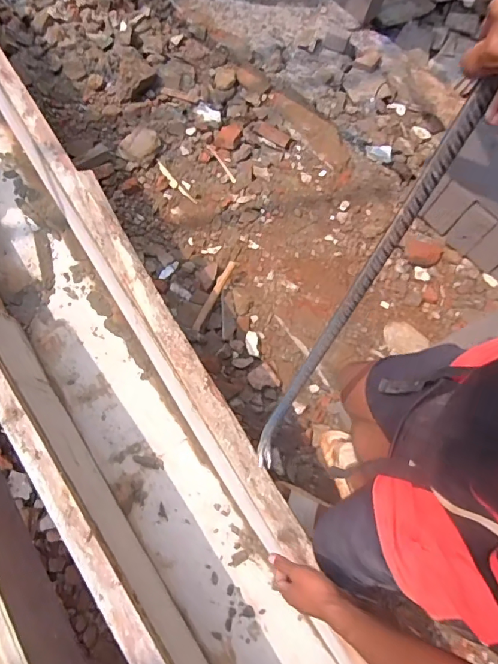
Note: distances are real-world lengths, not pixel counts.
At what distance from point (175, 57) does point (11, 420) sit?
166.4 cm

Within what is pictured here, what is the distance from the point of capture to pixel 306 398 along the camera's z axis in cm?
149.0

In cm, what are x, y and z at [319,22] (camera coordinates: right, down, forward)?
(28.5, -134.3, 208.8)

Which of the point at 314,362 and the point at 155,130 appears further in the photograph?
the point at 155,130

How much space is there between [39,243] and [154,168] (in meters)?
0.548

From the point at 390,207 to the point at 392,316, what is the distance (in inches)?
18.48

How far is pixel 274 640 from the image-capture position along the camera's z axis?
46.77 inches

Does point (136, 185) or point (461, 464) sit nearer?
point (461, 464)

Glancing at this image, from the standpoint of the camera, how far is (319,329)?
154.6 cm

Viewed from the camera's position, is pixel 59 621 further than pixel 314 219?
No

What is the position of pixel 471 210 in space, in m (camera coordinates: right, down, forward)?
(0.713, -0.398, 1.632)

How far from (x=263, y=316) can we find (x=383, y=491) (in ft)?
3.447

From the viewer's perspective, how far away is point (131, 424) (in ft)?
4.389

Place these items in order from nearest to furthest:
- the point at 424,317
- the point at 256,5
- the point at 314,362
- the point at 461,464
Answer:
the point at 461,464, the point at 314,362, the point at 424,317, the point at 256,5

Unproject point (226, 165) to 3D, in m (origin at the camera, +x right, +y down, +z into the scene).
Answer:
(-0.100, -0.654, 1.821)

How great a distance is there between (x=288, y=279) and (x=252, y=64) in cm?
100.6

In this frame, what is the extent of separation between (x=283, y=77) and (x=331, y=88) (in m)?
0.206

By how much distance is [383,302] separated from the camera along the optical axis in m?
1.671

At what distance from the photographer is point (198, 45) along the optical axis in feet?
6.376

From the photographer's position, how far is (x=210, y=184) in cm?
177.2

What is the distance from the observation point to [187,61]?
6.314ft

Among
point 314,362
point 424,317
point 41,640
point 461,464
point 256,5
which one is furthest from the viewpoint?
point 256,5

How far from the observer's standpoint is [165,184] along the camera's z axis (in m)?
1.736
